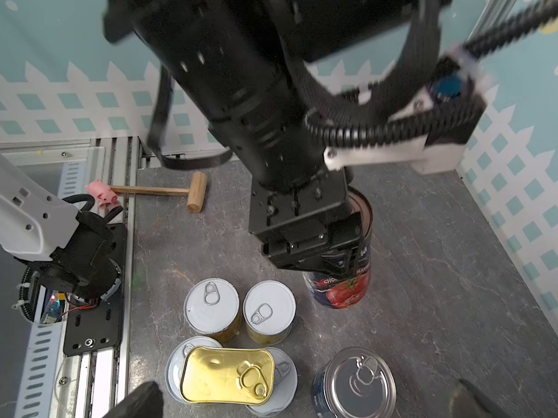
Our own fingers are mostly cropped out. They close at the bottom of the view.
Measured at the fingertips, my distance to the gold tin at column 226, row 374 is 27 centimetres.
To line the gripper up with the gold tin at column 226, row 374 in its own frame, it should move 9 centimetres to the left and 19 centimetres down.
